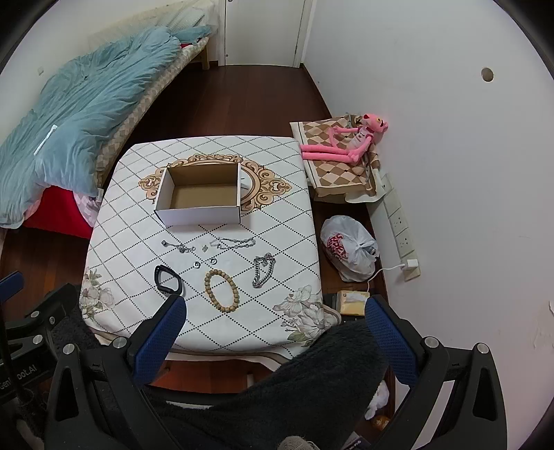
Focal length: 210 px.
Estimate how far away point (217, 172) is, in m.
0.471
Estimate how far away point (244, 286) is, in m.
0.406
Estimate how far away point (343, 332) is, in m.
0.349
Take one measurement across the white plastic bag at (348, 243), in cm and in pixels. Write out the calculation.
True size ≈ 31.5 cm
Endpoints: (331, 216), (370, 278)
Size in the image = √((370 - 331)² + (278 - 216)²) = 73 px
